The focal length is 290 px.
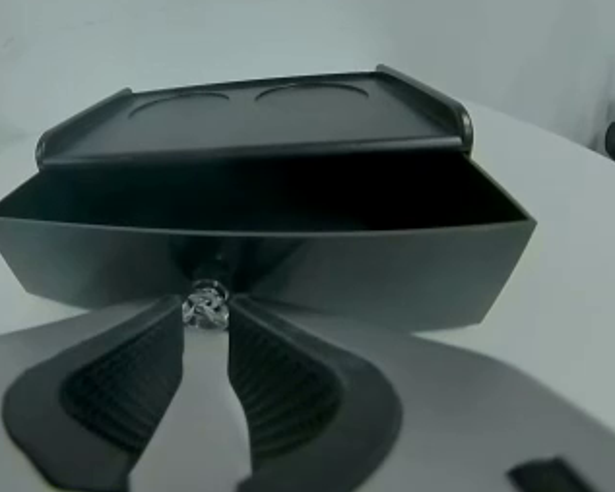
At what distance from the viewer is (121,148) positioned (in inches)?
4.96

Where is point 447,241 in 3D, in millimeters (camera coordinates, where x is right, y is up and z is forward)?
(60, 0, 132)

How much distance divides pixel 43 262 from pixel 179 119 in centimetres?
11.7

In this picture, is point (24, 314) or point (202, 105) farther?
point (202, 105)

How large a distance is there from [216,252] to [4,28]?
1.627 feet

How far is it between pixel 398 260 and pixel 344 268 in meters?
0.023

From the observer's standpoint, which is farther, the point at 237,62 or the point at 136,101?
the point at 237,62

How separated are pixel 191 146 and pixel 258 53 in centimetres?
38.3

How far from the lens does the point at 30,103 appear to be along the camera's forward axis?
11.06 inches

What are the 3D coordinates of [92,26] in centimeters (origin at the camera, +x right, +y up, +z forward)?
(-29.5, 30.9, 26.1)

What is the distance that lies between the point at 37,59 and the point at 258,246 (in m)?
0.471

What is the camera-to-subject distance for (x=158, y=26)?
0.310m

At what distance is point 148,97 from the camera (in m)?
0.197

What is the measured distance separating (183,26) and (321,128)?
36.8cm

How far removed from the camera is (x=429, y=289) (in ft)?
0.482

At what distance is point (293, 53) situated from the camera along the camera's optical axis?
1.432 ft

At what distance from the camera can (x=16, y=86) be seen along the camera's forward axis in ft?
0.829

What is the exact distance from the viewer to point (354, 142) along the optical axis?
0.129m

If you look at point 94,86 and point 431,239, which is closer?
point 431,239

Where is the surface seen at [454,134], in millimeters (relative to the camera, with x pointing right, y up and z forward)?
(70, 46, 130)

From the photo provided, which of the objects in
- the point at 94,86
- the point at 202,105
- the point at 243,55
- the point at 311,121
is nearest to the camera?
the point at 311,121

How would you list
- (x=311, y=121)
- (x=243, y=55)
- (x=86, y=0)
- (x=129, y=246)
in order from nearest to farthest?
(x=129, y=246)
(x=311, y=121)
(x=86, y=0)
(x=243, y=55)

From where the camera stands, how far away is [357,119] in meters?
0.155
